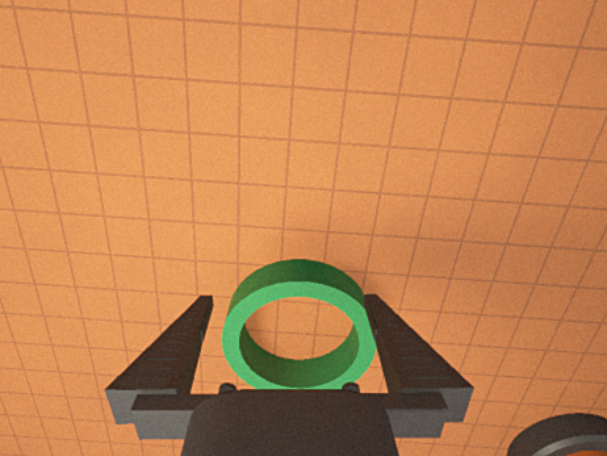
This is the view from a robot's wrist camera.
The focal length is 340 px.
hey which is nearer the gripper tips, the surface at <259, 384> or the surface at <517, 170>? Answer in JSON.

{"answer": "surface at <259, 384>"}

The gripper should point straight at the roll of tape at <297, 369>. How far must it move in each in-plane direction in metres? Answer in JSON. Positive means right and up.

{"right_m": 0.007, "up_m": -0.109}

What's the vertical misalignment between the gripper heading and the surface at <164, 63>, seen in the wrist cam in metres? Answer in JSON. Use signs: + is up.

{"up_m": 0.093}

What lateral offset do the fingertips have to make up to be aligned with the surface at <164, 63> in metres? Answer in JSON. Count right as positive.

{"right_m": -0.063}

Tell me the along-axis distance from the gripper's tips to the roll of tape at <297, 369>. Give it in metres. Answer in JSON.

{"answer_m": 0.054}

